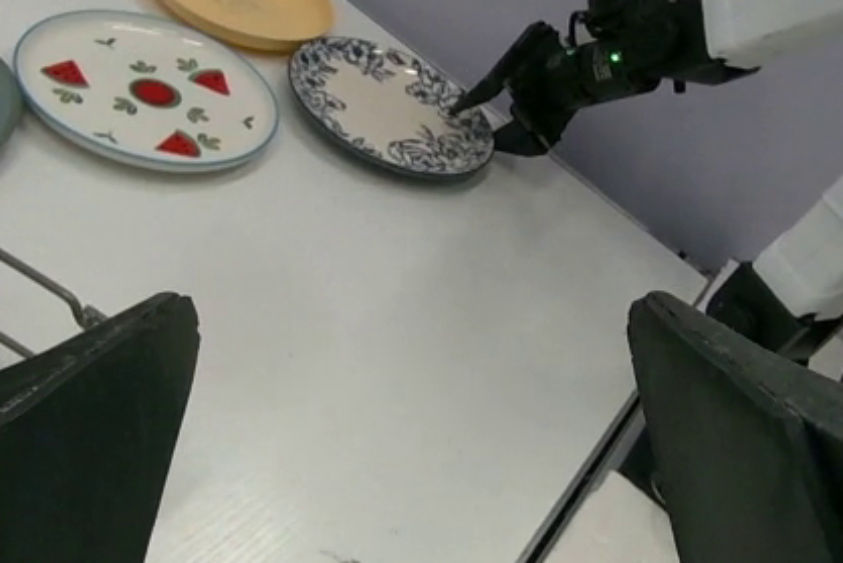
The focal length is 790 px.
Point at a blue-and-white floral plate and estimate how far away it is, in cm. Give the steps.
Location: (372, 97)
Endpoints: (294, 53), (485, 162)
Size in the image = √((485 − 294)² + (162 − 53)²) = 220 px
Real size ≈ 21.2 cm
Depth = focal length × real size / size in the image = 790 × 21.2 / 220 = 76.1 cm
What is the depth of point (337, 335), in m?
0.543
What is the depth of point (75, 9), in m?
0.693
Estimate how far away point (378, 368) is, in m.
0.536
